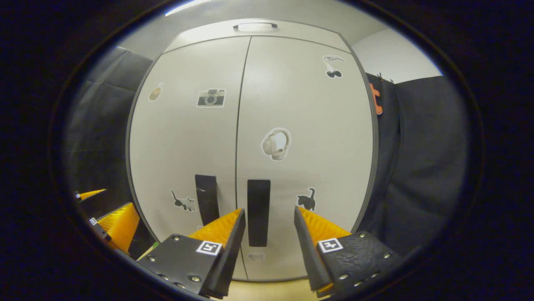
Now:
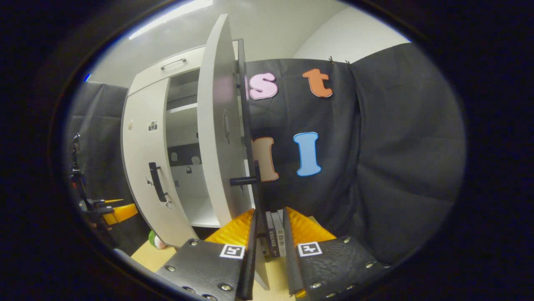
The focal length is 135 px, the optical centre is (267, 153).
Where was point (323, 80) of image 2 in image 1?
[376, 96]
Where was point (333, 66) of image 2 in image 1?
[382, 84]
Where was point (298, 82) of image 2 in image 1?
hidden
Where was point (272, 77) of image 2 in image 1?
hidden
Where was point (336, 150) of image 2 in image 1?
[377, 169]
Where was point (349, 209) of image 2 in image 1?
[370, 226]
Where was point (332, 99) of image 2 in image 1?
[381, 118]
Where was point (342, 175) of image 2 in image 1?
[375, 194]
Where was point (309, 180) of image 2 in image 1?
hidden
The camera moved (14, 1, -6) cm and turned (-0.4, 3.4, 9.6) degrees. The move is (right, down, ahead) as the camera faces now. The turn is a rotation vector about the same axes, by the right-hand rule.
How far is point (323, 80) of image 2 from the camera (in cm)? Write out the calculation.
In image 1: (376, 96)
Lens distortion: too large to triangulate
Estimated depth ≈ 47.2 cm
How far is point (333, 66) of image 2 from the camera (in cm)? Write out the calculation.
In image 1: (382, 84)
Lens distortion: too large to triangulate
Estimated depth ≈ 47.3 cm
